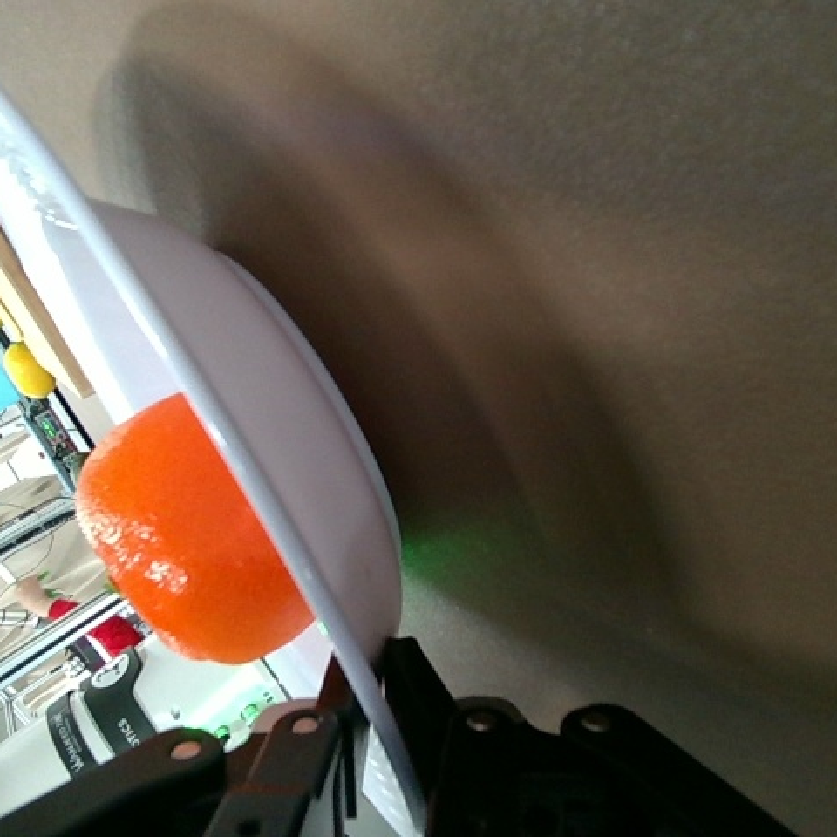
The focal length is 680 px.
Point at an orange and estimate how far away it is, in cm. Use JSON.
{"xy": [173, 527], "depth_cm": 14.6}
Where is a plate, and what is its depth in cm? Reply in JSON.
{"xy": [166, 318], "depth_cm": 9.8}
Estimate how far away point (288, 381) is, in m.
0.119
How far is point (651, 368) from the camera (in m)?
0.086
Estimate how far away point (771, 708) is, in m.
0.103
